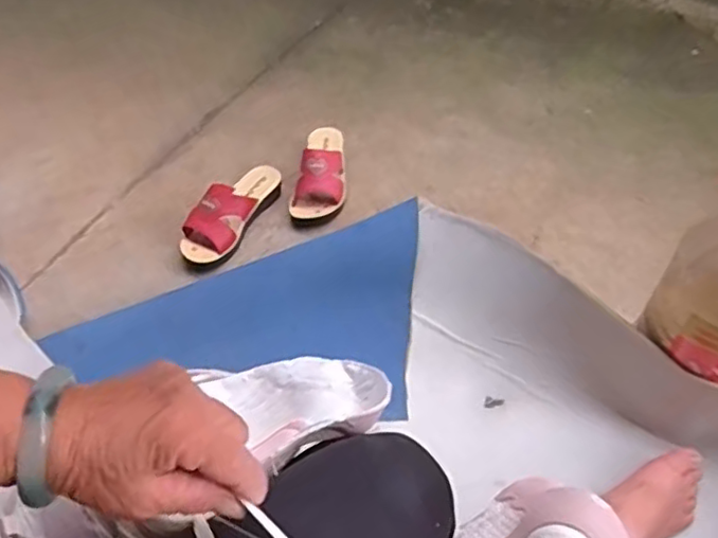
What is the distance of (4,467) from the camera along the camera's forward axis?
0.294 m

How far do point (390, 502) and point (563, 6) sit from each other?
4.686ft

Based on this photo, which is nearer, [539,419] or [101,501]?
[101,501]

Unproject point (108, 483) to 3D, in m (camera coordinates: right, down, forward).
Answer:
(-0.116, 0.099, 0.305)

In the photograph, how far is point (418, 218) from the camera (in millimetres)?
980

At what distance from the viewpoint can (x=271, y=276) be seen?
96.7 cm

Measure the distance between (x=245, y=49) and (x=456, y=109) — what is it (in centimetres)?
48.6

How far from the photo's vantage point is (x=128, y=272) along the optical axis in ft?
3.366

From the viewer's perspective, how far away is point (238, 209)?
104.7 centimetres

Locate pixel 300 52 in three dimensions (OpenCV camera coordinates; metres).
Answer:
(-0.125, -0.462, 1.403)

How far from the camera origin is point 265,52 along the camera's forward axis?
140.5 centimetres

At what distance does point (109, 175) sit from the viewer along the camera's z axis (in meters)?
1.163

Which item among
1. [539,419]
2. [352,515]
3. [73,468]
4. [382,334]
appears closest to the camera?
[73,468]

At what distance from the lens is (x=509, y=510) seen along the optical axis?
1.316 feet

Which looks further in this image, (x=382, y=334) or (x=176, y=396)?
(x=382, y=334)

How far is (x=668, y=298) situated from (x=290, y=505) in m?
0.535

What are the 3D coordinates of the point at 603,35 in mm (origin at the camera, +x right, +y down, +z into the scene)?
(539, -515, 1451)

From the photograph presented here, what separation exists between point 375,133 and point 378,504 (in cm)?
92.1

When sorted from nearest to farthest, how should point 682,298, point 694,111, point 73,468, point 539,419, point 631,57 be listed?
point 73,468 < point 682,298 < point 539,419 < point 694,111 < point 631,57

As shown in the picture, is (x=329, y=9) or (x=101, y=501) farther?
(x=329, y=9)

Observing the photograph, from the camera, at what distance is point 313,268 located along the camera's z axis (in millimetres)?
970

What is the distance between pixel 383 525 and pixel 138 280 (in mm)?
728

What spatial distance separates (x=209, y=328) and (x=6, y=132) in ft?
2.148
